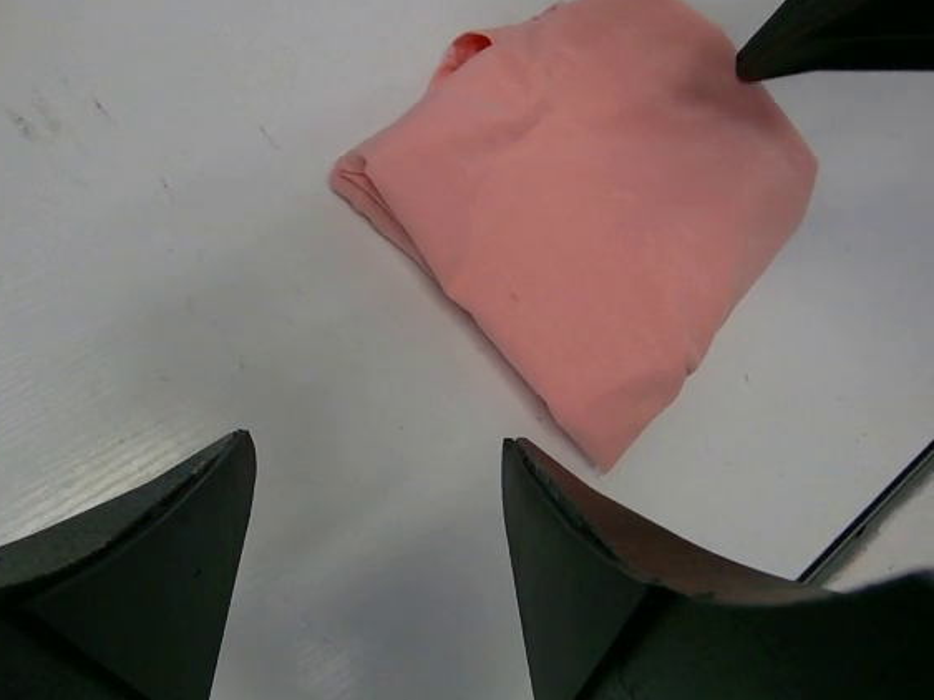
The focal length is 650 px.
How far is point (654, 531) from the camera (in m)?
0.090
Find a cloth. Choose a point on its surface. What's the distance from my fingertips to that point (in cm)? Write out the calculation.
Where the fingertips would meet: pixel (374, 449), depth ≈ 14.9 cm
Cloth: pixel (586, 178), depth ≈ 37.6 cm
Forward = object depth − fingertip depth = 37.6 − 14.9 = 22.7 cm
Right of the fingertips ≈ 11.4 cm
Down from the fingertips ≈ -13.0 cm
Distance = √(forward² + right² + down²) = √(22.7² + 11.4² + (-13.0)²) = 28.5 cm
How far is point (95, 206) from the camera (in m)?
0.329
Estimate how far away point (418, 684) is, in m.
0.312
